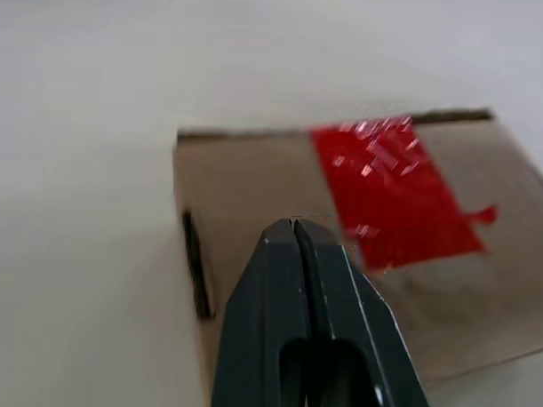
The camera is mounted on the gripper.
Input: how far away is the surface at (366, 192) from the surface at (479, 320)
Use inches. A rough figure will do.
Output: roughly 2 inches
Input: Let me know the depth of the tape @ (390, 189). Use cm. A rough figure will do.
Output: roughly 12 centimetres
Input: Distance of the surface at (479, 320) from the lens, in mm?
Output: roughly 97 millimetres
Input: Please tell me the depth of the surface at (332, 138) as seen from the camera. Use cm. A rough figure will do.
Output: roughly 12 centimetres
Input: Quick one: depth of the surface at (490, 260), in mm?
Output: roughly 107 millimetres
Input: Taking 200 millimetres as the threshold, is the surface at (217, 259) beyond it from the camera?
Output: no
